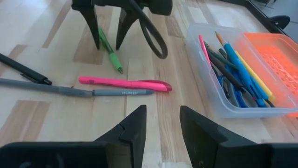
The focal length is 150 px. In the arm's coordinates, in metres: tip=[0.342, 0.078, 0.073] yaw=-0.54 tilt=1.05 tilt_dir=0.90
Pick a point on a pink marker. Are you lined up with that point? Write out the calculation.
Pink marker: at (123, 84)
Going straight down, the gripper lands at: (141, 148)
Error right in the image ≈ -0.030 m
Error up in the image ≈ 0.087 m
Image right, in the arm's axes = (cos(yaw), sin(yaw)) = (cos(-0.54), sin(-0.54)) = (0.858, -0.514)
Image up, in the arm's axes = (-sin(yaw), cos(yaw)) = (0.514, 0.858)
Move = error right × image right + error up × image up = -0.030 × (0.858, -0.514) + 0.087 × (0.514, 0.858) = (0.019, 0.090) m
New position = tip + move = (0.342, 0.078) + (0.019, 0.090) = (0.361, 0.168) m
Distance to move = √(0.019² + 0.090²) = 0.092 m
Lined up (within 0.02 m)? 0.092 ≥ 0.02, so no
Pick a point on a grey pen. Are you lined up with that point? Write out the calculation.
Grey pen: at (70, 90)
Going straight down, the gripper lands at: (141, 148)
Error right in the image ≈ -0.098 m
Error up in the image ≈ 0.067 m
Image right, in the arm's axes = (cos(yaw), sin(yaw)) = (cos(-0.54), sin(-0.54)) = (0.858, -0.514)
Image up, in the arm's axes = (-sin(yaw), cos(yaw)) = (0.514, 0.858)
Move = error right × image right + error up × image up = -0.098 × (0.858, -0.514) + 0.067 × (0.514, 0.858) = (-0.050, 0.108) m
New position = tip + move = (0.342, 0.078) + (-0.050, 0.108) = (0.292, 0.186) m
Distance to move = √((-0.050)² + 0.108²) = 0.119 m
Lined up (within 0.02 m)? 0.119 ≥ 0.02, so no
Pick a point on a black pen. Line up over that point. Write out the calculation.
Black pen: at (23, 67)
Going straight down, the gripper lands at: (141, 148)
Error right in the image ≈ -0.168 m
Error up in the image ≈ 0.093 m
Image right, in the arm's axes = (cos(yaw), sin(yaw)) = (cos(-0.54), sin(-0.54)) = (0.858, -0.514)
Image up, in the arm's axes = (-sin(yaw), cos(yaw)) = (0.514, 0.858)
Move = error right × image right + error up × image up = -0.168 × (0.858, -0.514) + 0.093 × (0.514, 0.858) = (-0.096, 0.166) m
New position = tip + move = (0.342, 0.078) + (-0.096, 0.166) = (0.246, 0.244) m
Distance to move = √((-0.096)² + 0.166²) = 0.192 m
Already lined up (within 0.02 m)? 0.192 ≥ 0.02, so no
